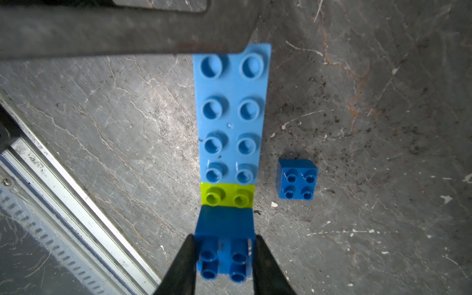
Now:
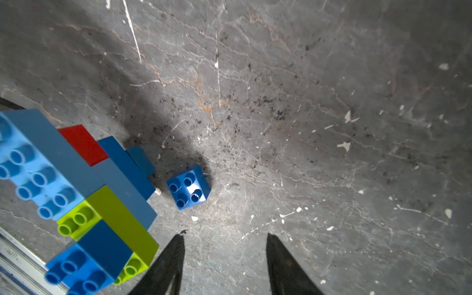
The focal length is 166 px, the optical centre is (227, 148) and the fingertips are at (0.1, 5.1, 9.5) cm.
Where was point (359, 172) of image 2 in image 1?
[440, 222]
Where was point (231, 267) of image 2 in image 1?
[283, 252]
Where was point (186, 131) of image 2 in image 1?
[317, 124]
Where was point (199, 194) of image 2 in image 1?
[312, 193]
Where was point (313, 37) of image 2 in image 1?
out of view
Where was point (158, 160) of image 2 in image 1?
[270, 138]
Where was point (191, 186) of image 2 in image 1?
[310, 184]
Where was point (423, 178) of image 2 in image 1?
out of view
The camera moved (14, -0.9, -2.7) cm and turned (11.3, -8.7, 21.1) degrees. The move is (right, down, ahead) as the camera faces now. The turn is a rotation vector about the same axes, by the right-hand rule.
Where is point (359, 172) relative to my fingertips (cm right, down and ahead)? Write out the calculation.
Same point in image 1: (440, 222)
Lens distortion: small
Corrected for the turn = (440, 222) rotated by (-11.3, 8.7, -21.1) degrees = (572, 170)
Shift in x = 572 - 359 = 213 px
Pixels from centre = 572 - 227 = 345 px
Depth = (focal length * move right - pixels from centre * move ahead) / shift = (166 * 14 - 345 * (-2.7)) / 213 = (2324 - (-931.5)) / 213 = 3255.5 / 213 = 15.3 cm
Right of the camera: about 12.3 cm
Down from the camera: about 2.1 cm
Offset = (right, down, depth) - fingertips = (12.3, 2.1, 15.3) - (0.1, 5.1, 9.5) = (12.2, -3.0, 5.8) cm
If I closed now, would that point be between the fingertips? no
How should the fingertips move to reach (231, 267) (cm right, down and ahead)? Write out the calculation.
Same point in image 1: (283, 252)
Lens distortion: small
Corrected for the turn = (283, 252) rotated by (-11.3, 8.7, -21.1) degrees = (375, 276)
Shift in x = 375 - 231 = 144 px
Pixels from centre = 375 - 227 = 148 px
Depth = (focal length * move right - pixels from centre * move ahead) / shift = (166 * 14 - 148 * (-2.7)) / 144 = (2324 - (-399.6)) / 144 = 2723.6 / 144 = 18.9 cm
Right of the camera: about 0.5 cm
Down from the camera: about 12.7 cm
Offset = (right, down, depth) - fingertips = (0.5, 12.7, 18.9) - (0.1, 5.1, 9.5) = (0.4, 7.6, 9.4) cm
If I closed now, would that point be between the fingertips? no
